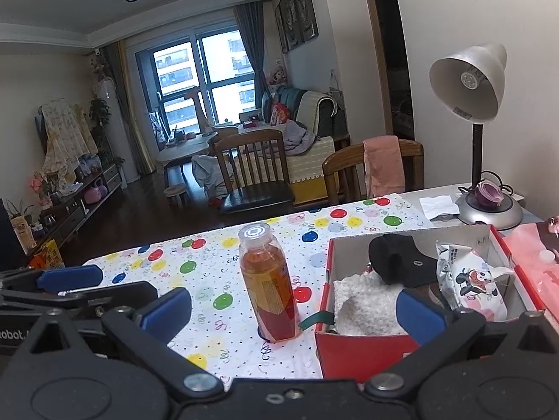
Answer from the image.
Taking x to grow rightward, would the offset dx = x_object - x_centre for the cartoon-printed tissue pack be positive or negative?
Options: negative | positive
Answer:
positive
If you kept only the pixel columns with index below width / 2, would the cartoon-printed tissue pack still be visible?
Options: no | yes
Answer:
no
Of two statements, 'the desk lamp is left of the centre' and 'the desk lamp is right of the centre', which is true, the second or the first?
Options: the first | the second
Answer:
the second
Sorting by position in the frame with the lowest in the image listed first, which of the desk lamp or the cartoon-printed tissue pack comes first?
Options: the cartoon-printed tissue pack | the desk lamp
Answer:
the cartoon-printed tissue pack
If a zoomed-in crop is centered on the orange drink bottle at x=269, y=285 and I want it on the desk lamp instead, which way do I slide the crop, right or left?
Options: right | left
Answer:
right
